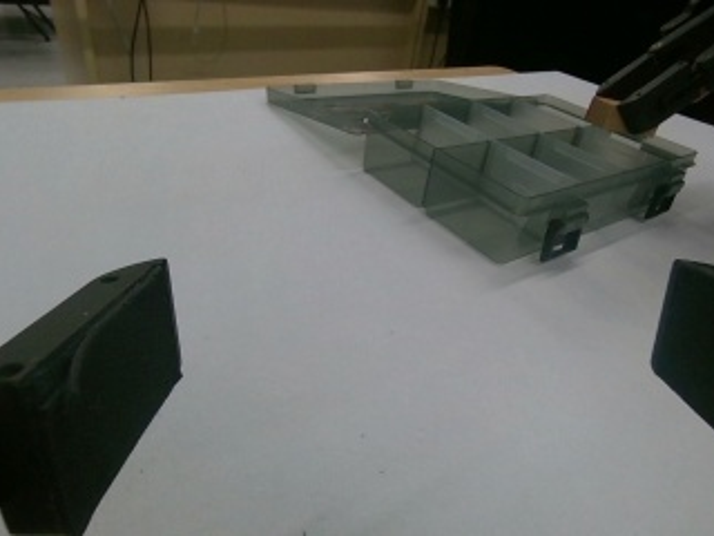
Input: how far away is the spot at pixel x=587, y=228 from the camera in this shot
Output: Approximately 293 mm.
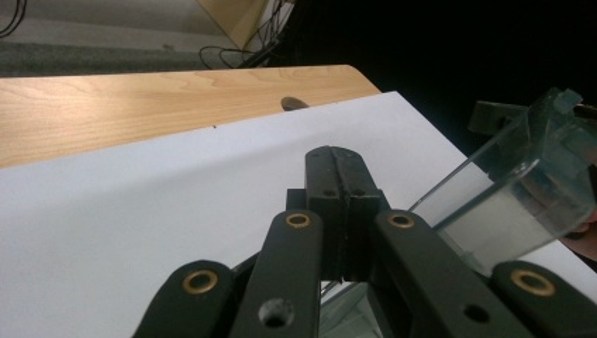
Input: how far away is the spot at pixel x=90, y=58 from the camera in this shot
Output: Approximately 1241 mm.
